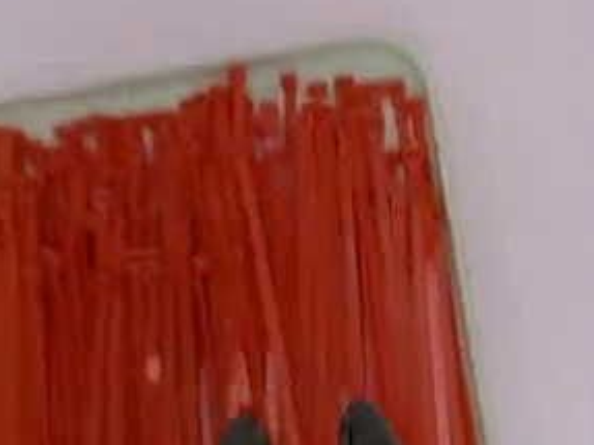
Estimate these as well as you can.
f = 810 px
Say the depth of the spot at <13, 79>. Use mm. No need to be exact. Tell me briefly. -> Approximately 437 millimeters.
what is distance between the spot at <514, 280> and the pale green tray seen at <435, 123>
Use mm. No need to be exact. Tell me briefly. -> Approximately 83 millimeters.
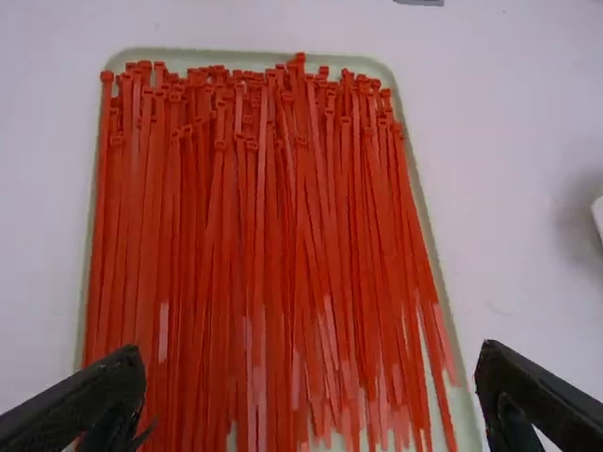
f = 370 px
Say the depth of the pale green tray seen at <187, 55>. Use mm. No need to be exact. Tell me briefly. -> Approximately 331 millimeters.
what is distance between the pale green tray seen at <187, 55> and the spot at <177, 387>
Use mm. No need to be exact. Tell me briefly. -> Approximately 278 millimeters.
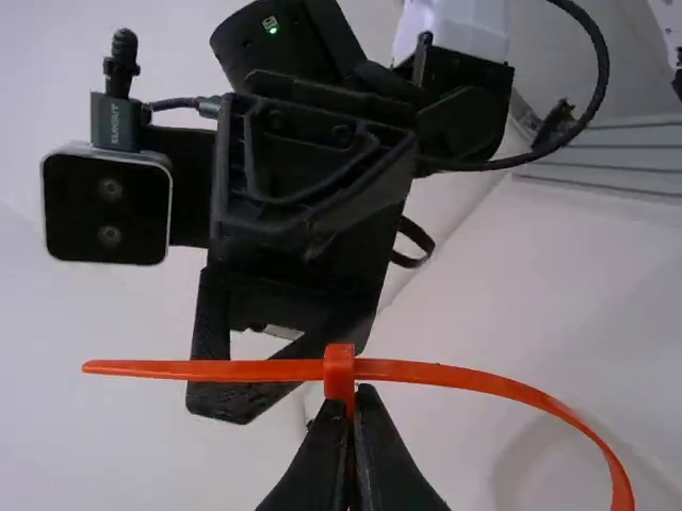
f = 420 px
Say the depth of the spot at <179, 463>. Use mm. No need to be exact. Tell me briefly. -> Approximately 563 millimeters.
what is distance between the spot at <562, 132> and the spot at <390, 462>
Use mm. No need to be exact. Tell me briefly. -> Approximately 857 millimeters.
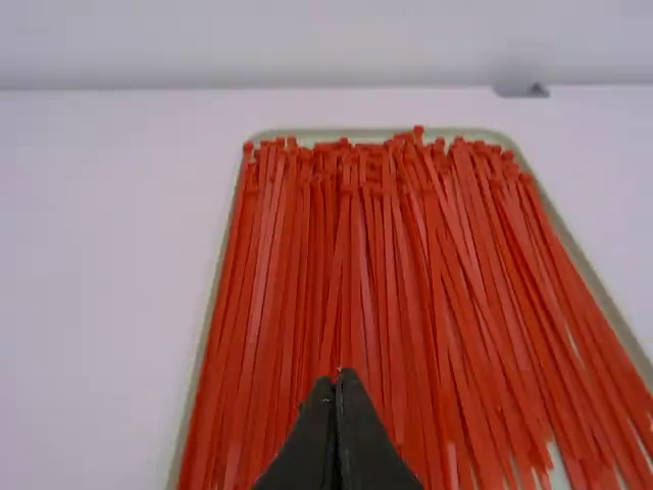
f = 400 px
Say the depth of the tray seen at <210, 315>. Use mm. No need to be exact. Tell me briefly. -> Approximately 253 millimeters.
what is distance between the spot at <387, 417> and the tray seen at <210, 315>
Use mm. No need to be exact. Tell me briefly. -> Approximately 124 millimeters.
